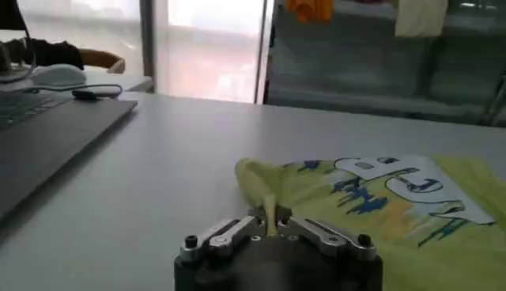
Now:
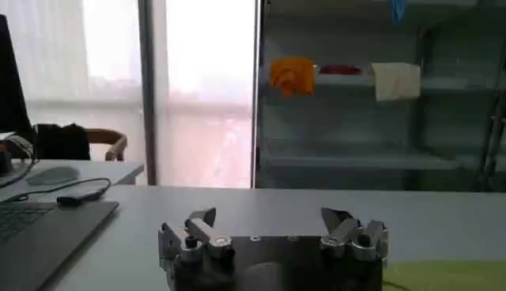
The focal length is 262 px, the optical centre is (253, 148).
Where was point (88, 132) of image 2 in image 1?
[82, 53]
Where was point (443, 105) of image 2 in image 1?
[458, 51]
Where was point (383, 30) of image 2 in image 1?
out of view
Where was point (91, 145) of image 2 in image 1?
[85, 66]
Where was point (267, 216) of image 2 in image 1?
[288, 126]
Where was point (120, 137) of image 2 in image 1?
[117, 60]
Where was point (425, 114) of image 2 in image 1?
[438, 59]
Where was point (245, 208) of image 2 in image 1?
[264, 119]
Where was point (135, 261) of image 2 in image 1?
[164, 148]
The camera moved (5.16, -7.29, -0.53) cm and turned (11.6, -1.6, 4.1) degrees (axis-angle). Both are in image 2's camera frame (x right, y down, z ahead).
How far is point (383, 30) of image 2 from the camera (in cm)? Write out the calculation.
Same point in image 1: out of view, so can't triangulate
Depth by eye ≈ 143.1 cm
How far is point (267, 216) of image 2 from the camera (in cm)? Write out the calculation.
Same point in image 1: (288, 126)
Lens distortion: small
With the camera's turn undone = (288, 126) rotated by (-11.6, 1.6, -4.1) degrees = (296, 176)
Shift in y = 176 − 216 = -40 px
Pixels from centre = 176 − 148 = 28 px
Depth = (focal length × move down − pixels from centre × move ahead) ÷ shift = (262 × (-7.29) − 28 × (-0.53)) ÷ (-40) = (-1909.98 − (-14.84)) ÷ (-40) = -1895.14 ÷ (-40) = 47.4 cm
